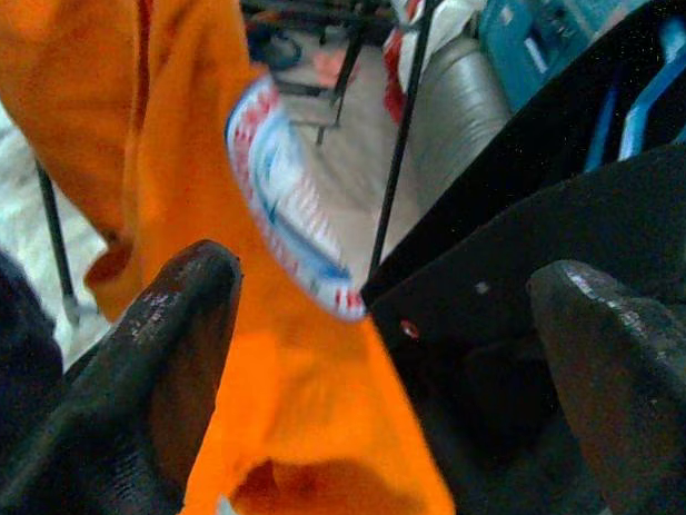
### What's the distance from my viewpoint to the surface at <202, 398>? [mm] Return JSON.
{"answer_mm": 79}

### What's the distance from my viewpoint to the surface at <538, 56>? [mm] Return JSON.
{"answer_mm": 678}

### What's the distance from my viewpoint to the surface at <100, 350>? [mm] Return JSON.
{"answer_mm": 64}

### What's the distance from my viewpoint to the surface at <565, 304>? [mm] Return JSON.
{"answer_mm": 86}

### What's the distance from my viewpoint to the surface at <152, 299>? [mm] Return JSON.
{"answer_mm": 72}

